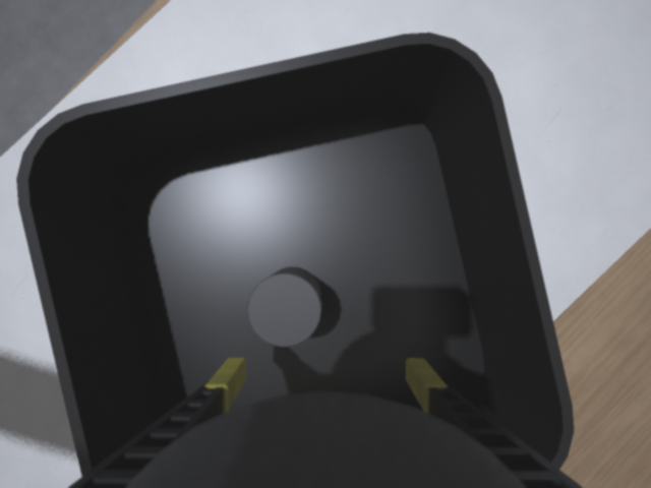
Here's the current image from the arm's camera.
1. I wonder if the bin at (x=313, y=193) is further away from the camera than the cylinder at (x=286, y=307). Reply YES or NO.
YES
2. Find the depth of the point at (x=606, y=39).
about 20.5 centimeters
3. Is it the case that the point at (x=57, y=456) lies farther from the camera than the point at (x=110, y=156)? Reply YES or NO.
YES
